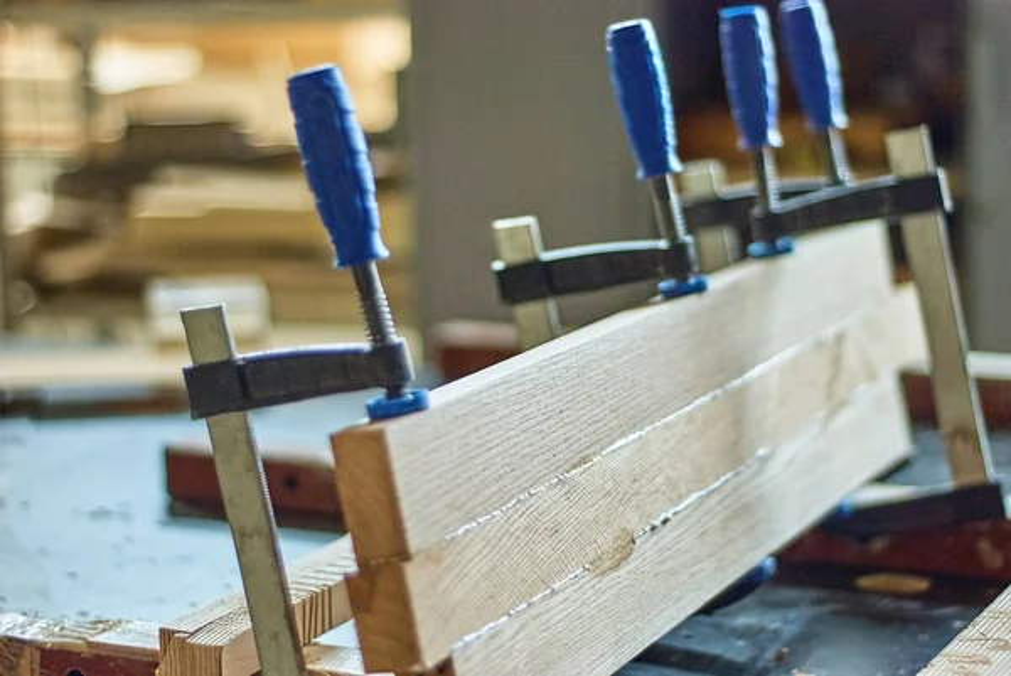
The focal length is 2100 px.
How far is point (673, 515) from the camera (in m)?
1.38
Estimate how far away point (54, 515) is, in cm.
184.7
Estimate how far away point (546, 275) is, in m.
1.49
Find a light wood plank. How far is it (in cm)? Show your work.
Position in the image: (617, 494)
Edge pixels: (364, 641), (915, 317)
Span in pixels = sqrt((915 - 364)**2 + (641 - 317)**2) = 639 px
Real span ~ 40.0 cm
Distance = focal length * real span / span in pixels = 2100 * 40.0 / 639 = 131.5 cm
